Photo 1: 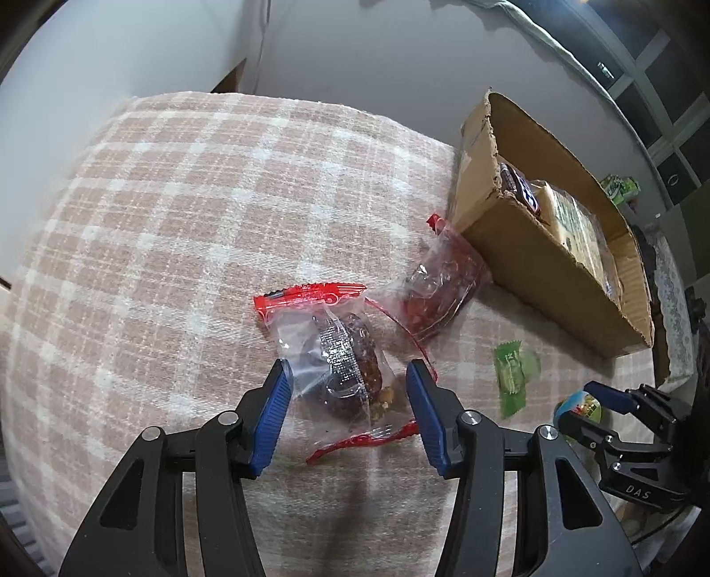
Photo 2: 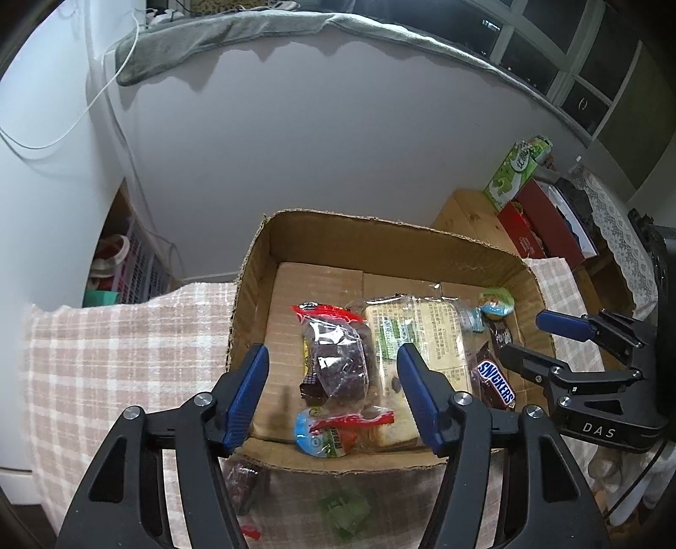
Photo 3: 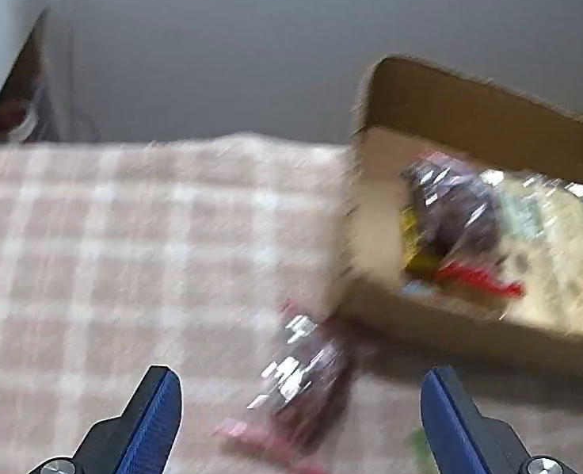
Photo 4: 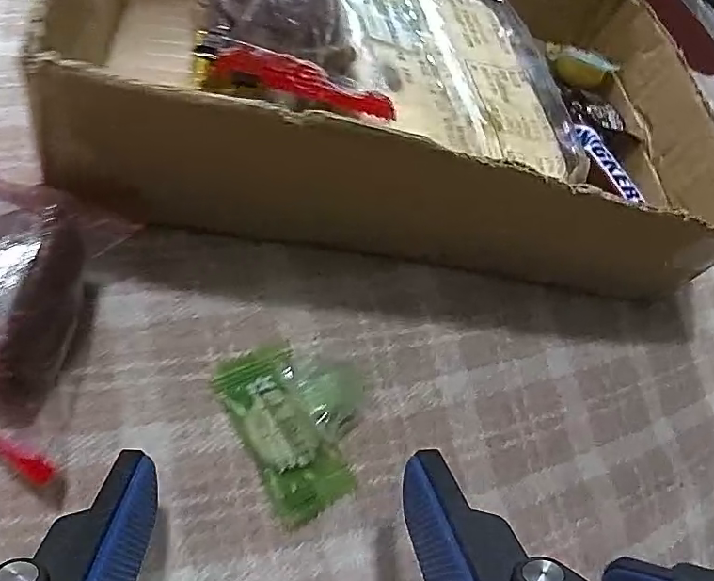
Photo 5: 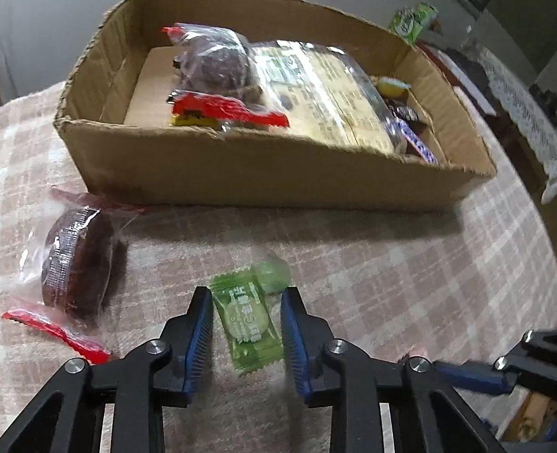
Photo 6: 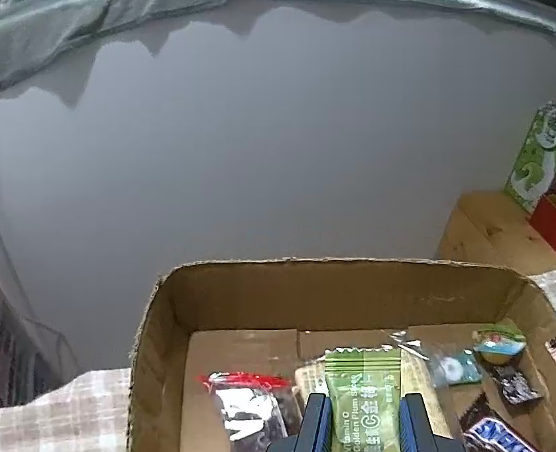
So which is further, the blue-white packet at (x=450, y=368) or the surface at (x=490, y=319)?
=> The surface at (x=490, y=319).
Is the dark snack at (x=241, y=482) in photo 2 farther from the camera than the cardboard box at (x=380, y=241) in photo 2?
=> No.
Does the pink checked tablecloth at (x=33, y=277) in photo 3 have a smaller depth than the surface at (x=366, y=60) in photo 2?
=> Yes.
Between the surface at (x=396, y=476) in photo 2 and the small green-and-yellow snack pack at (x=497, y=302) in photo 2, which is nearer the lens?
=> The surface at (x=396, y=476) in photo 2.
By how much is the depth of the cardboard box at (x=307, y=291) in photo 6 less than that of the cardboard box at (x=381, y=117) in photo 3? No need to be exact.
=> 60 mm.
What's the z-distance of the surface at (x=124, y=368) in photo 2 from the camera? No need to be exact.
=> 160 mm.
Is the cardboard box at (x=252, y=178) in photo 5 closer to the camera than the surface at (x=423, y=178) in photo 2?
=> Yes.
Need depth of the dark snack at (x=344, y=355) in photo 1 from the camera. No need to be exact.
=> 105 mm.
